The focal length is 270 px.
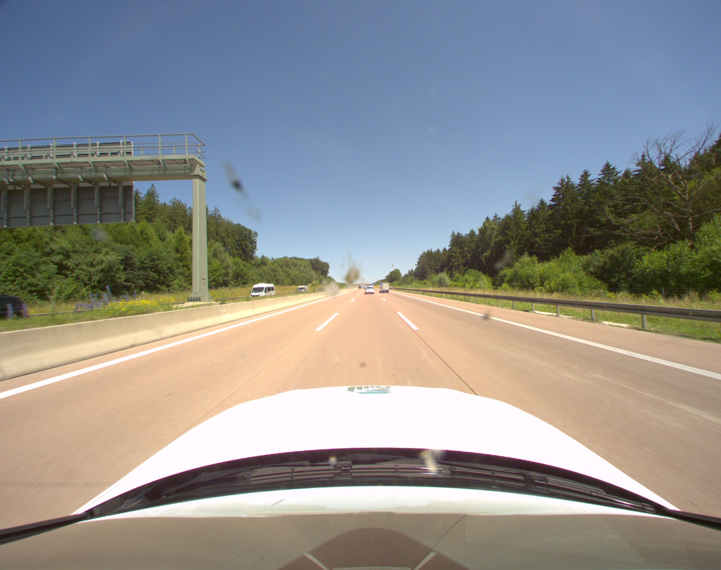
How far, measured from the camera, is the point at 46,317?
6.00m

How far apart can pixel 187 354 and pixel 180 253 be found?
57.6 m

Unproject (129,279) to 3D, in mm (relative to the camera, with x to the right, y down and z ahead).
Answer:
(-34979, -652, 39981)

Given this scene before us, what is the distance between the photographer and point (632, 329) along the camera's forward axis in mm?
8346

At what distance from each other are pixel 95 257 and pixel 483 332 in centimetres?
4590

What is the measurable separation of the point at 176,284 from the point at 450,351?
5591cm

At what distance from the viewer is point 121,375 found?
4873 mm

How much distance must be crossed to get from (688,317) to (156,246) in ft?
185

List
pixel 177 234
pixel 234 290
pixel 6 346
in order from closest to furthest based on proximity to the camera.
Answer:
pixel 6 346 → pixel 177 234 → pixel 234 290

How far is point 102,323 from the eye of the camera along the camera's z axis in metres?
6.75

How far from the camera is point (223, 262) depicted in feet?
213

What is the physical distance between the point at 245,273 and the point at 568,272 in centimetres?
7278

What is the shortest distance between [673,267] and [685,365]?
32647 mm

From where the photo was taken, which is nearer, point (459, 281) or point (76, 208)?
point (76, 208)

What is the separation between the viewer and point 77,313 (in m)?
6.75

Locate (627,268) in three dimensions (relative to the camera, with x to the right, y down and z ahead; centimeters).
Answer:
(3593, -202, 3696)

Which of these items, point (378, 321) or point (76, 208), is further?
point (76, 208)

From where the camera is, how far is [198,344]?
290 inches

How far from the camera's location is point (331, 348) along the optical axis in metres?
6.50

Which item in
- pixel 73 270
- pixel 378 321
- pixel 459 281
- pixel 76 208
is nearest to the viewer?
pixel 378 321

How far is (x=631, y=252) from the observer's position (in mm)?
35976

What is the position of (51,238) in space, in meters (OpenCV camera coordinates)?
(-38.75, -5.51, 33.32)

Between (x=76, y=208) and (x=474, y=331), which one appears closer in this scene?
(x=474, y=331)
